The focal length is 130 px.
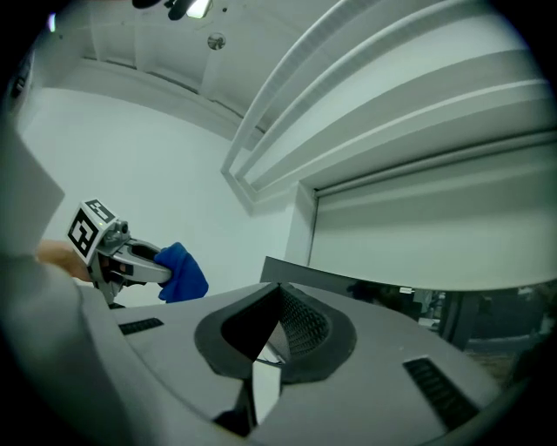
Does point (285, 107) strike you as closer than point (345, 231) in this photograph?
No

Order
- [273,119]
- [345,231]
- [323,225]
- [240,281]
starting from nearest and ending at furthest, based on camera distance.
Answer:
[345,231]
[323,225]
[240,281]
[273,119]

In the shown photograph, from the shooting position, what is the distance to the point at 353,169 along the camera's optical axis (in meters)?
0.711

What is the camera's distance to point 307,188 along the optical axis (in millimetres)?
1024

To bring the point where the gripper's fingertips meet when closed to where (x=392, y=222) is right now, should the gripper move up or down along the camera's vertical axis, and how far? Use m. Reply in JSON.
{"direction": "up", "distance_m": 0.039}

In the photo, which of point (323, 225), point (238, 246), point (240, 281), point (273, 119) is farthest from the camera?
point (273, 119)

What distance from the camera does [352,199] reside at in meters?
0.785

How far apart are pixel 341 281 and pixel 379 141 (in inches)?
25.91

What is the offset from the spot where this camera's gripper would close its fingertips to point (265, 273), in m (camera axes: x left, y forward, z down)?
(0.067, 0.543, 0.222)

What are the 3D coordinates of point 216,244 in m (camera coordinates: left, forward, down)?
(0.674, 1.319, 0.263)

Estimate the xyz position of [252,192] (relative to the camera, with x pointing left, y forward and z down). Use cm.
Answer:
(34.6, 168.6, -35.2)

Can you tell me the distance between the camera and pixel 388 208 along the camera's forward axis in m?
0.576

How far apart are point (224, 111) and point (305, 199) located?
1.927m

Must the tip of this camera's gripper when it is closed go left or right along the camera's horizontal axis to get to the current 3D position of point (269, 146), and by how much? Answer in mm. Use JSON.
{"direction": "left", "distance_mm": 73}

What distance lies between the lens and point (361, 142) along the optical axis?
1.918 ft

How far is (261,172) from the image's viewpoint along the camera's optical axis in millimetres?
1393

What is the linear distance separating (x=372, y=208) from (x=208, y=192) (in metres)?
1.505

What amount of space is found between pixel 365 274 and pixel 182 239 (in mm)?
1488

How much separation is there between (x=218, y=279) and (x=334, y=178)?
1440mm

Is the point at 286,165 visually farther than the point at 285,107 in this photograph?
No

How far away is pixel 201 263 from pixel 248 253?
0.497 m

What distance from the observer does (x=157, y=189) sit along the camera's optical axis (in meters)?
1.007

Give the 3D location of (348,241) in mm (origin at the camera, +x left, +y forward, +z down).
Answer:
(-412, 724, 130)

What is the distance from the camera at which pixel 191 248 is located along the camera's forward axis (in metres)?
1.147

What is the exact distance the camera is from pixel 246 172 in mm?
1405

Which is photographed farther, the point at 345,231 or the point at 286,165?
the point at 286,165

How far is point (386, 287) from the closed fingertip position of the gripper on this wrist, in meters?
0.288
